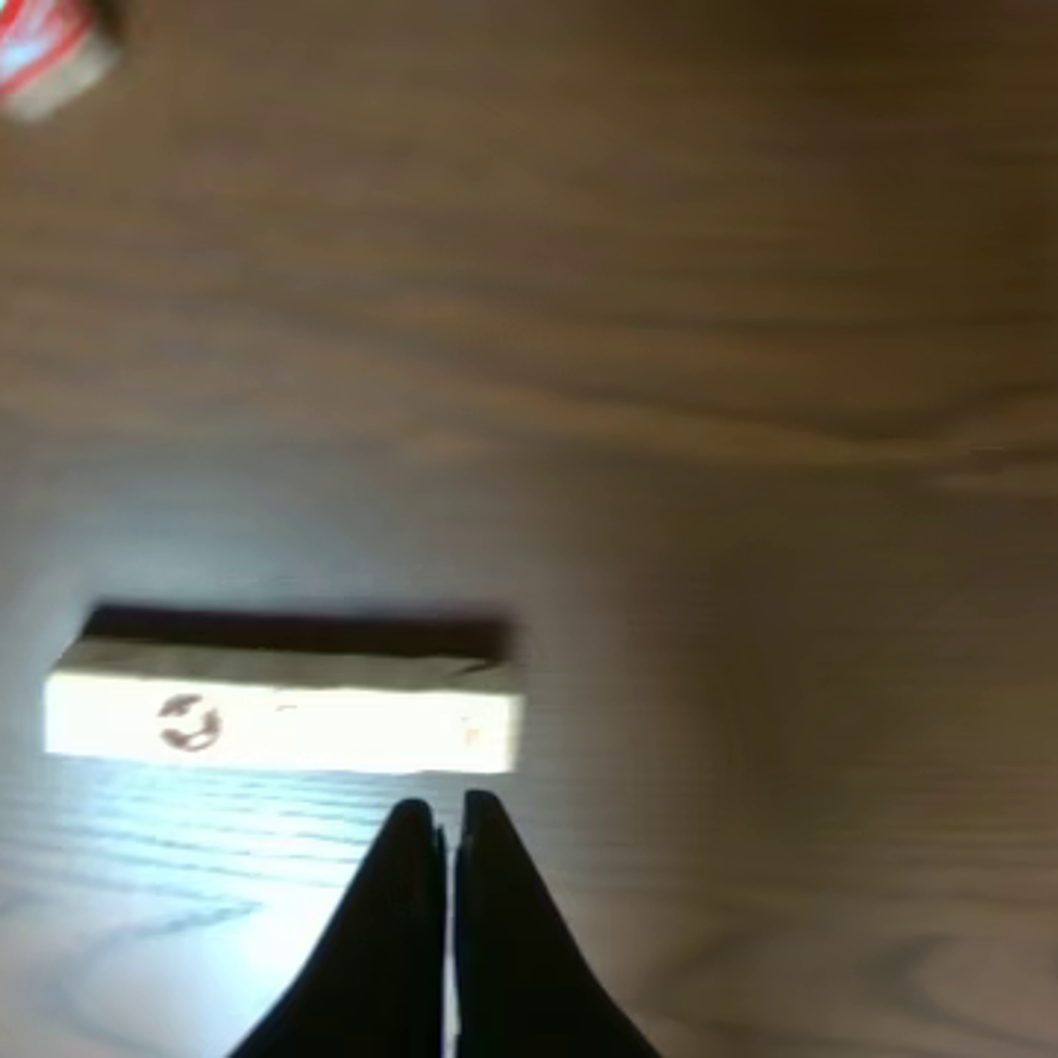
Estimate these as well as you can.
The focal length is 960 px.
Based on the photo, the length of the whitish block seen at <192, 706> is estimated at 0.155 m.
For the whitish block seen at <192, 706>, the width is 0.039 m.
The camera is separated from the whitish block seen at <192, 706> by 0.312 m.
